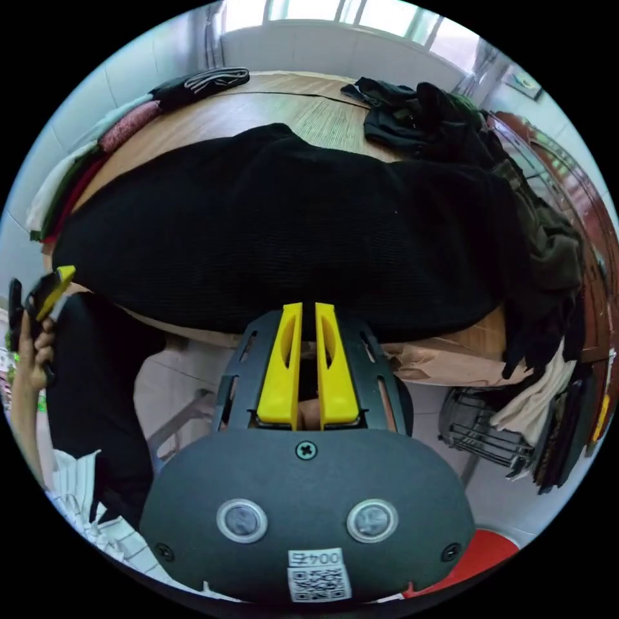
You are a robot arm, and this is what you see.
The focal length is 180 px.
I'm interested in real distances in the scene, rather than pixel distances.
Q: Distance, pixel (x=447, y=176) to pixel (x=354, y=296)? Answer in a sentence.
A: Taking depth into account, pixel (x=447, y=176) and pixel (x=354, y=296) are 41.1 cm apart.
Q: For this image, determine the depth of pixel (x=244, y=309). Answer in a sentence.
A: Looking through the camera, pixel (x=244, y=309) is about 27.3 cm away.
Q: Could you estimate how far pixel (x=447, y=176) is from the camera? Answer in a sentence.
A: The distance from the camera to pixel (x=447, y=176) is 28.8 cm.
Q: Camera distance of pixel (x=300, y=261)? Answer in a sentence.
A: As far as I can tell, pixel (x=300, y=261) is 28.4 cm from the camera.
Q: Give me the depth of pixel (x=356, y=301). Answer in a sentence.
A: The estimated depth of pixel (x=356, y=301) from the camera is 28.6 cm.
Q: Give an estimate of the distance between pixel (x=244, y=309) and pixel (x=356, y=301). Answer in a sentence.
A: Pixel (x=244, y=309) and pixel (x=356, y=301) sit about 18.1 cm from each other.
Q: Range to pixel (x=369, y=267)? Answer in a sentence.
A: The image puts pixel (x=369, y=267) at a depth of 29.4 cm.
Q: What is the Euclidean distance between pixel (x=300, y=261) and pixel (x=369, y=267)? Tell me briefly.
A: Straight-line distance, pixel (x=300, y=261) to pixel (x=369, y=267): 11.7 cm.
